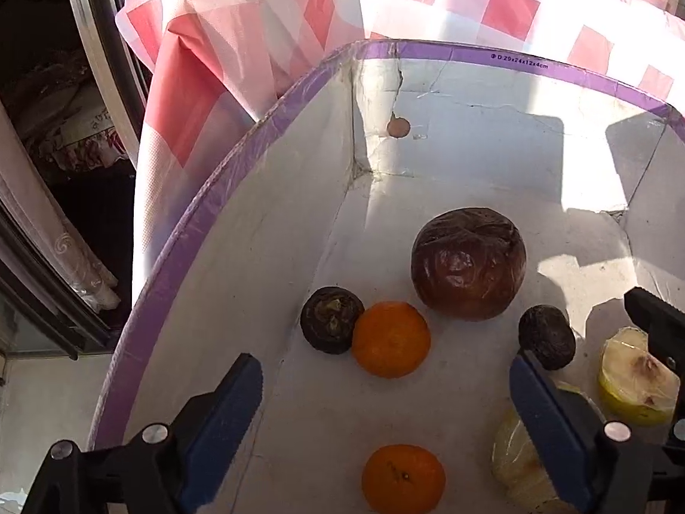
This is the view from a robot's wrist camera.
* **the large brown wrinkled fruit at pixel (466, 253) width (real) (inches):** 2.5
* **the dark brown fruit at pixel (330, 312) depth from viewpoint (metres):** 0.204
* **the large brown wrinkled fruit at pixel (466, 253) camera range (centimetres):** 18.8
